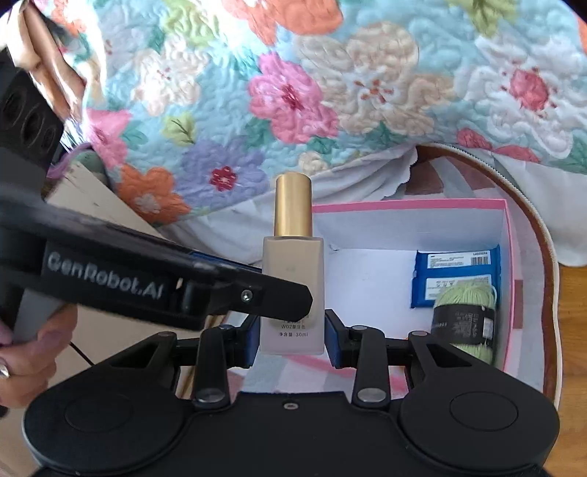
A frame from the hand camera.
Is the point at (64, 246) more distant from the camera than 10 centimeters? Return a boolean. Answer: False
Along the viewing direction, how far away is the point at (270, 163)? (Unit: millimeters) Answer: 438 millimeters
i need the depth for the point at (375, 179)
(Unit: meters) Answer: 0.43 meters
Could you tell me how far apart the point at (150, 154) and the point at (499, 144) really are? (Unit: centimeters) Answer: 50 centimeters
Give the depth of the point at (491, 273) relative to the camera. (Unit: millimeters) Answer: 274 millimeters
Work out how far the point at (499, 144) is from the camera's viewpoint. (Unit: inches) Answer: 8 inches
